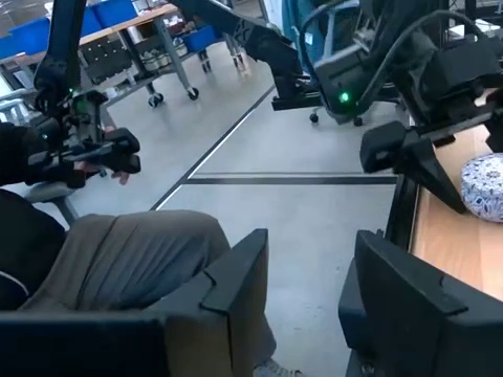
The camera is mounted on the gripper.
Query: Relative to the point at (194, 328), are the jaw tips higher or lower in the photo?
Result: Higher.
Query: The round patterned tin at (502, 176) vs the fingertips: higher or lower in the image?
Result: Higher.
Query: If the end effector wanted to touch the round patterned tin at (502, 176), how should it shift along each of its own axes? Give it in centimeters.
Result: Right: 17.0 cm; down: 3.5 cm; forward: 17.0 cm.
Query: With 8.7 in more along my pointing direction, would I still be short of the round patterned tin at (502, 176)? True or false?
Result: False.
